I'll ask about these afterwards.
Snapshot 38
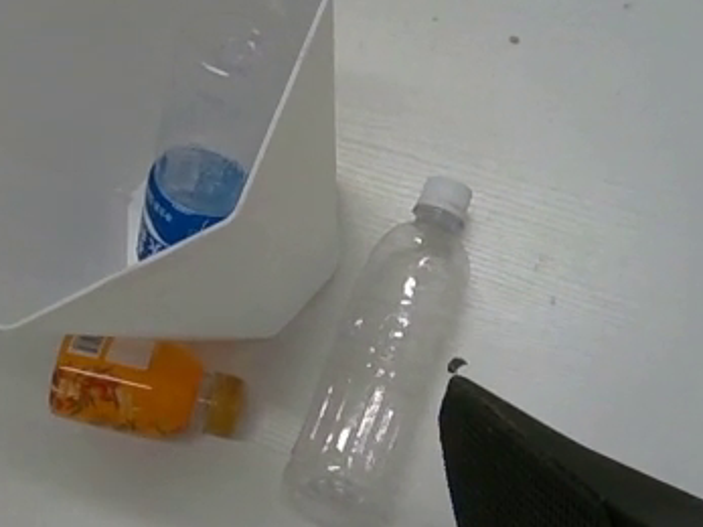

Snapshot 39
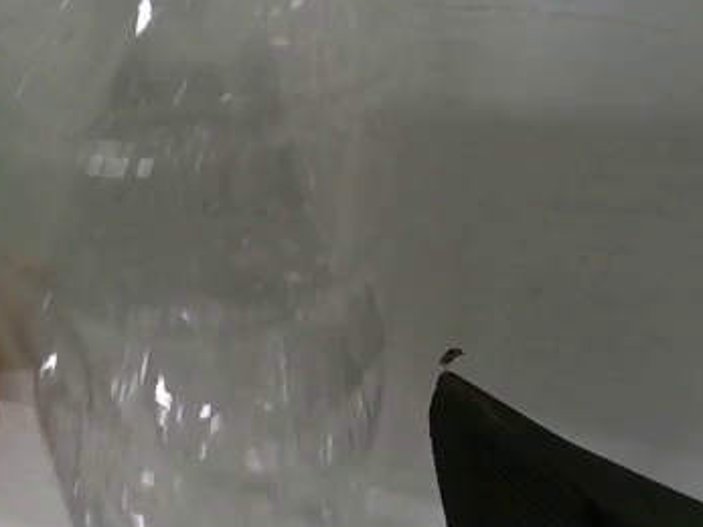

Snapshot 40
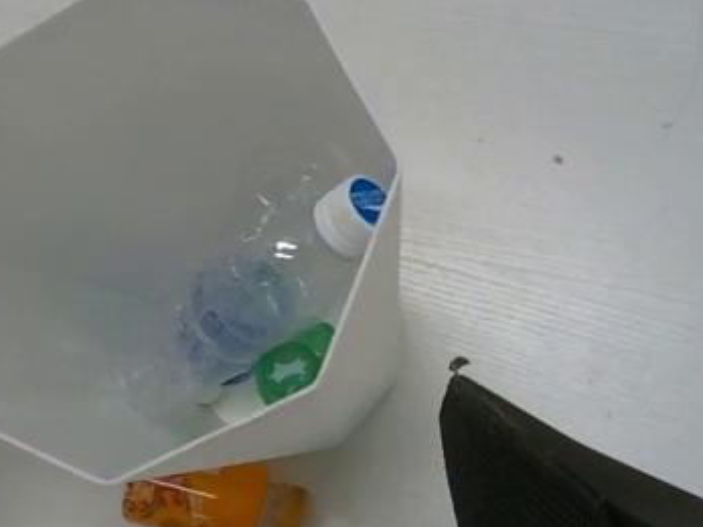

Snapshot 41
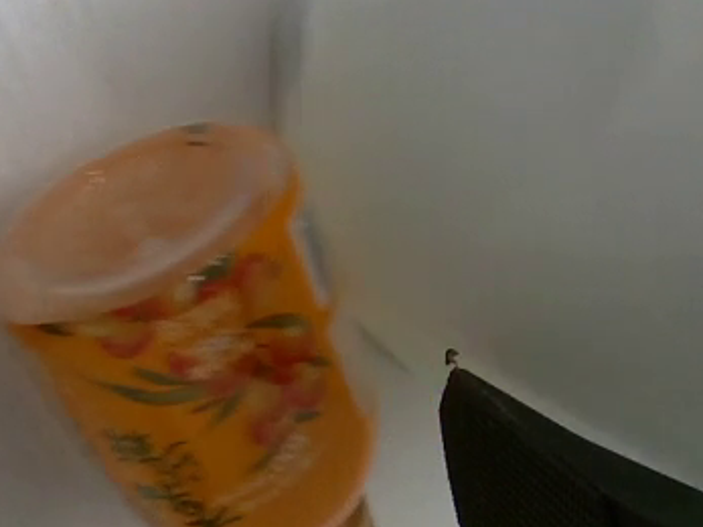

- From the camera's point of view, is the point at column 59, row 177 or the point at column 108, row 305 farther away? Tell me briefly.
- My answer is the point at column 59, row 177.
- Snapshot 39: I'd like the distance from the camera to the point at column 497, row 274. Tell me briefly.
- The camera is 0.150 metres from the point at column 497, row 274.
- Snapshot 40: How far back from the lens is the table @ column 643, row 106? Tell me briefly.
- About 0.585 metres.
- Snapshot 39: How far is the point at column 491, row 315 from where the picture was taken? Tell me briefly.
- 0.156 metres.
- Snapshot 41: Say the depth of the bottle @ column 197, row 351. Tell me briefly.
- Looks like 0.128 metres.
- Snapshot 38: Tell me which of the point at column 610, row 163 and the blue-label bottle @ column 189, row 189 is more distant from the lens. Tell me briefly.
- The point at column 610, row 163 is further away.
